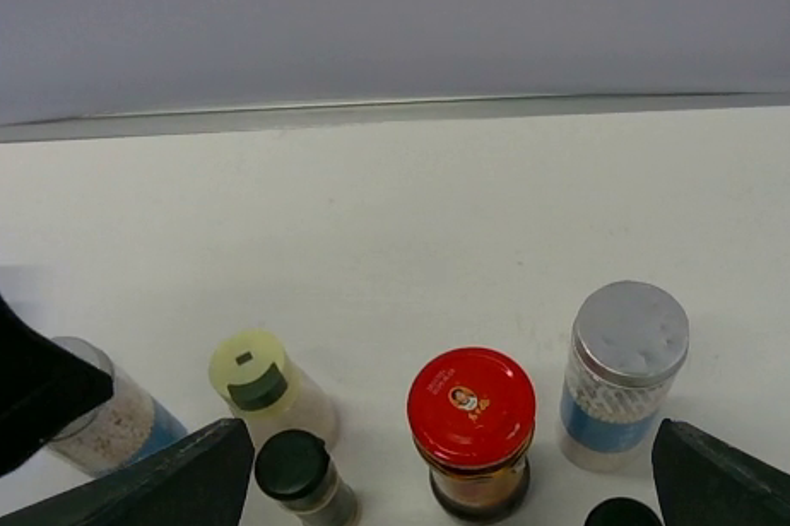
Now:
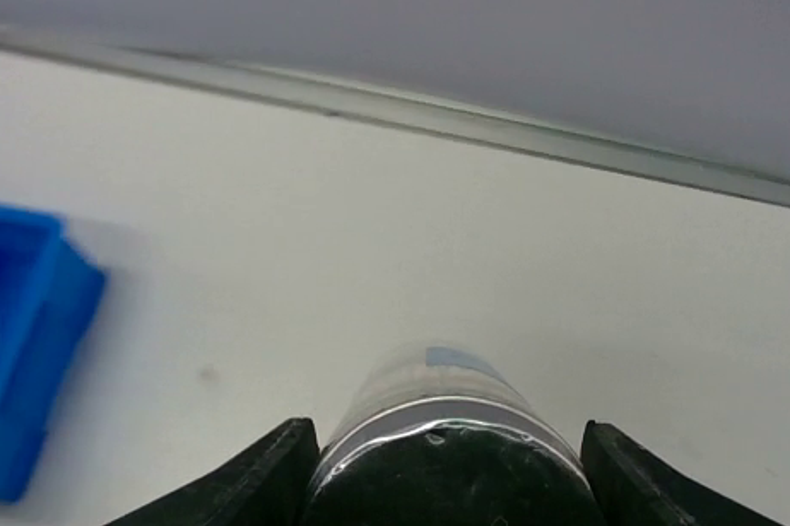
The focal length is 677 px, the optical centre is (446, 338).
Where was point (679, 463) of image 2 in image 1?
[556, 358]
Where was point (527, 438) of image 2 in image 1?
moved
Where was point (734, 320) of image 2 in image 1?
[591, 218]
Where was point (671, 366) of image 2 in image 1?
[534, 272]
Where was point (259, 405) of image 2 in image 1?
hidden
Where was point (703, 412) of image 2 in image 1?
[574, 306]
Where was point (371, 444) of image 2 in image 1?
moved
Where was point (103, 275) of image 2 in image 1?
out of view
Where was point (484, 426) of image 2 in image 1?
moved
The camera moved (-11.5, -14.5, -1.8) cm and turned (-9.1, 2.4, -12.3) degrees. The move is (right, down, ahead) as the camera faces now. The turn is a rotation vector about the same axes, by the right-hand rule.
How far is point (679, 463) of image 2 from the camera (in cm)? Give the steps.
In image 1: (556, 358)
Lens distortion: small
Without the rotation = (556, 358) rotated by (9.1, -2.4, 12.3) degrees = (532, 271)
Disparity in y = 271 - 463 = -192 px
Pixels from centre = 271 - 338 = -67 px
Depth = (focal length · move down - pixels from centre · move ahead) / disparity = (677 · (-14.5) - (-67) · (-1.8)) / (-192) = (-9816.5 - 120.6) / (-192) = -9937.1 / (-192) = 51.8 cm
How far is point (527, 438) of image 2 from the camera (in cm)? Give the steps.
In image 1: it moved, so can't triangulate
Depth ≈ 10.7 cm
